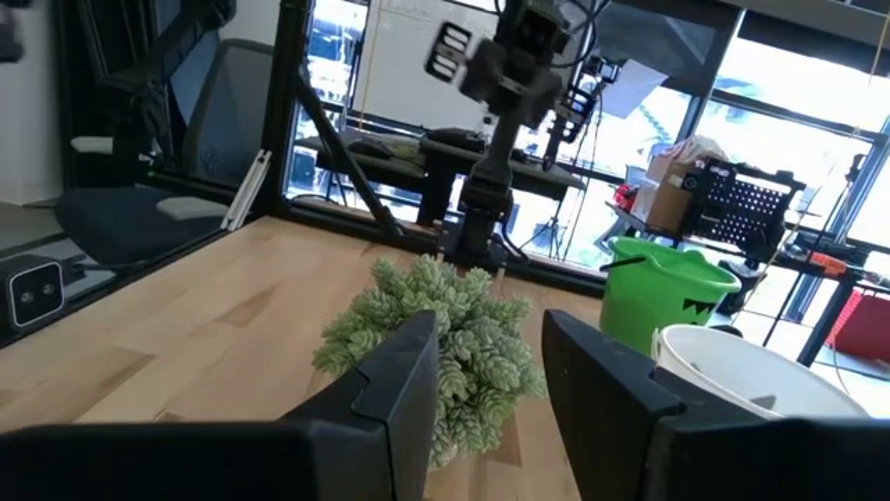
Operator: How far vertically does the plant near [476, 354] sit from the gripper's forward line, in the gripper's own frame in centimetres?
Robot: That's 10 centimetres down, gripper frame.
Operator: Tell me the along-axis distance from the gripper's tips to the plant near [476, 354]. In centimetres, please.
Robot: Roughly 14 centimetres ahead of the tips.
